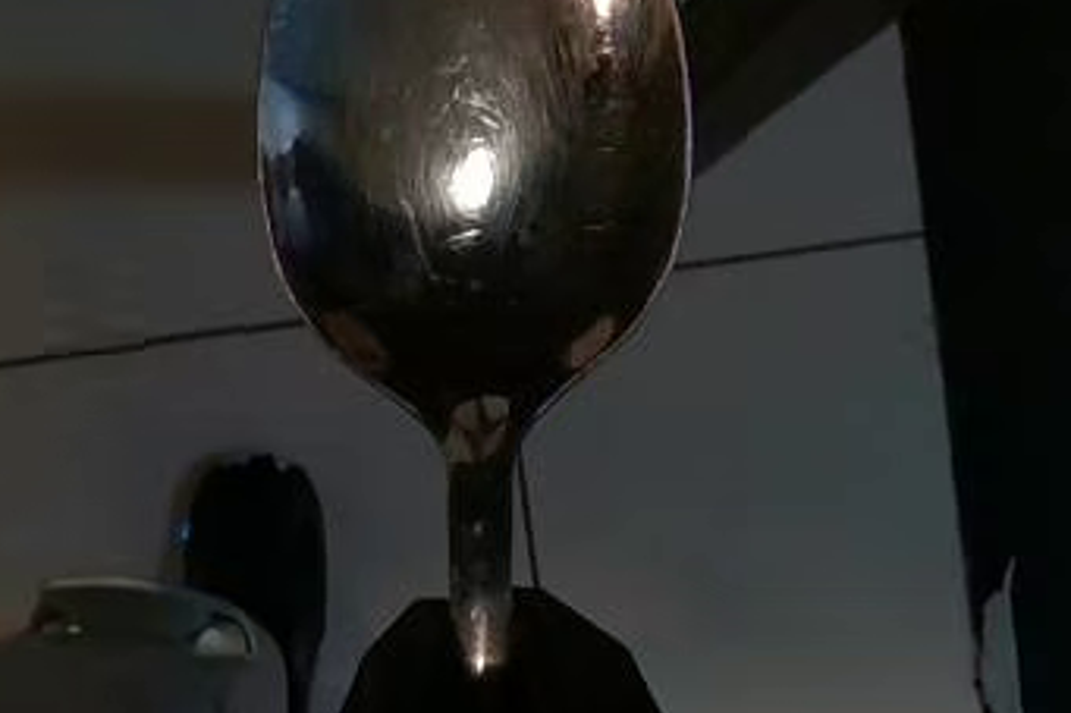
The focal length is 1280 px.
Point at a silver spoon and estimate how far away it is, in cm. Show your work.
Pixel: (472, 102)
Opposite edges: (268, 213), (683, 213)
Size in pixels = 683 − 268 = 415 px
True size ≈ 3.5 cm
Depth = focal length × true size / size in pixels = 1280 × 3.5 / 415 = 10.8 cm
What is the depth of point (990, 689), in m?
0.632
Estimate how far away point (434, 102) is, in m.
0.104
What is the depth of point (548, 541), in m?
0.639
